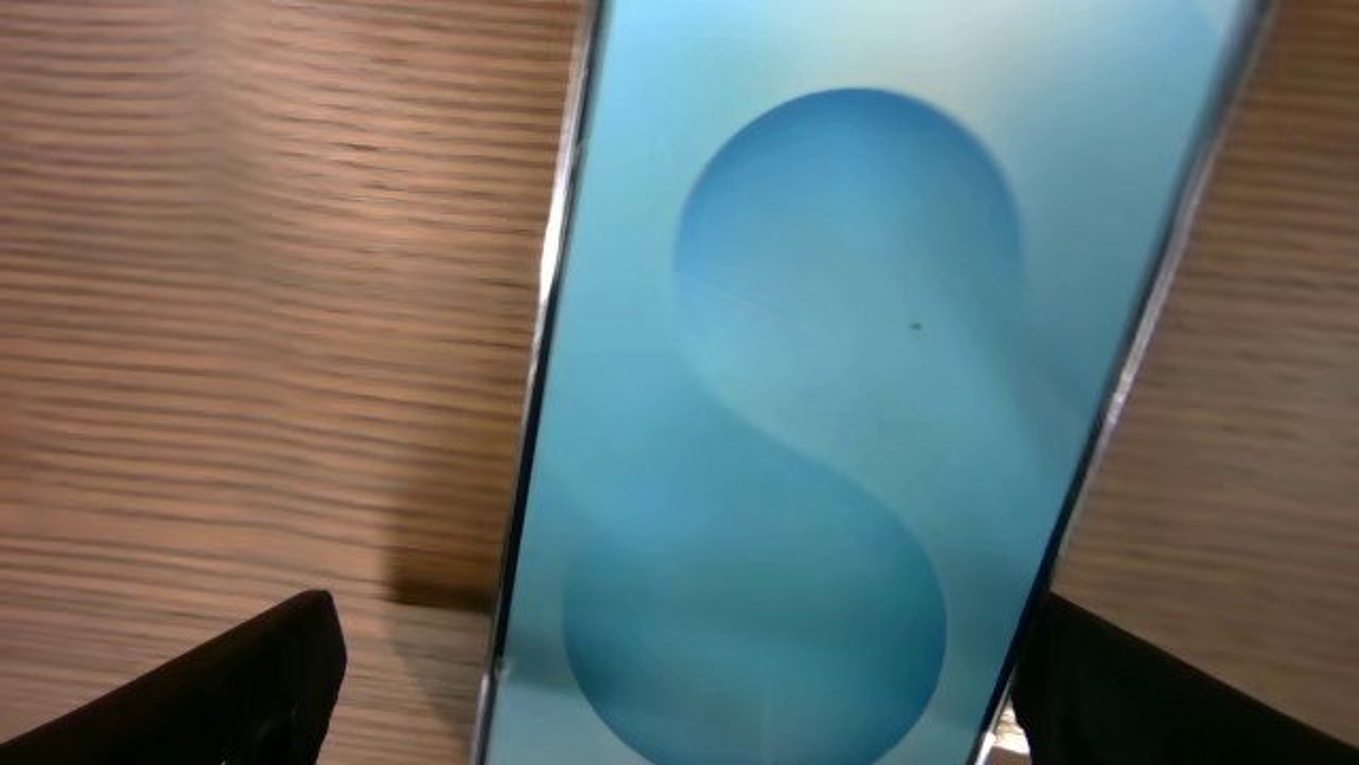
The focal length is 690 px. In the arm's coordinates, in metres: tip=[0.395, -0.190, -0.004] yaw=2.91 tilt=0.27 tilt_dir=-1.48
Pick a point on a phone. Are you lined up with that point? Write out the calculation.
Phone: pixel (880, 179)
Where the gripper would land: (673, 628)
Offset right in the image ≈ 0.023 m
Offset up in the image ≈ 0.060 m
Image right, in the arm's axes = (cos(yaw), sin(yaw)) = (cos(2.91), sin(2.91)) = (-0.973, 0.230)
Image up, in the arm's axes = (-sin(yaw), cos(yaw)) = (-0.230, -0.973)
Move = offset right × image right + offset up × image up = 0.023 × (-0.973, 0.230) + 0.060 × (-0.230, -0.973) = (-0.036, -0.053) m
Goal = tip + move = (0.395, -0.190) + (-0.036, -0.053) = (0.359, -0.243) m
Length of the move = √((-0.036)² + (-0.053)²) = 0.064 m
Lined up (within 0.02 m)? 0.064 ≥ 0.02, so no
